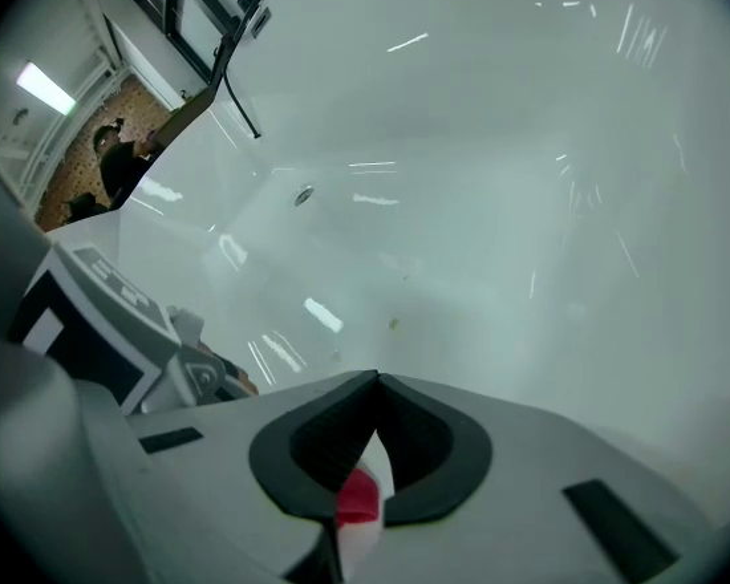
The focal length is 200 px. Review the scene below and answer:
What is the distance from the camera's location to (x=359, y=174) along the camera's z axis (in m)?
0.361

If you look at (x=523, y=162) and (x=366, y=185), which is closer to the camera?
(x=523, y=162)

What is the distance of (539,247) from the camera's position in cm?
16.2

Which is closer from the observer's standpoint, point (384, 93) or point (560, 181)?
point (560, 181)

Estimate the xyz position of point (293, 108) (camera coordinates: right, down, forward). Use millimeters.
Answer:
(-185, -440, 366)

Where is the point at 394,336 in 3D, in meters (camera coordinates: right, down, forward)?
(0.029, 0.044, 0.195)

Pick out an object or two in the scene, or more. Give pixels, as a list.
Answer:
- dark tap (247,3)

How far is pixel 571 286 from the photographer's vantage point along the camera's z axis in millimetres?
130

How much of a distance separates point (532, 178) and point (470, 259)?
150 millimetres

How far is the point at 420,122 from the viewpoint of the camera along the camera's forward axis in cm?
24.3

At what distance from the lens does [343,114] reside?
31.3 centimetres

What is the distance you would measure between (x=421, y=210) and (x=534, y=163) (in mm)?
168

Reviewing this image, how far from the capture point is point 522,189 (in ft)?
0.626

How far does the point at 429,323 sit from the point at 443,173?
0.234 m

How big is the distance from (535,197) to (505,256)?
3.91 inches

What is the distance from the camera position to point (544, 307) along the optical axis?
0.465 feet

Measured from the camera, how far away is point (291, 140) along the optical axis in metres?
0.471
